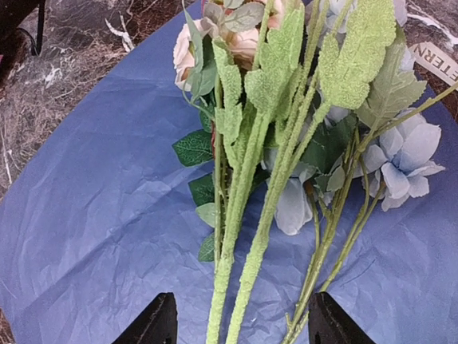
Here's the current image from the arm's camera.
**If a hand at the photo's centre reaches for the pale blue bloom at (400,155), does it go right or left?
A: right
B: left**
A

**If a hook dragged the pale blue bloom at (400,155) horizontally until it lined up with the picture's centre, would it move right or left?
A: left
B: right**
A

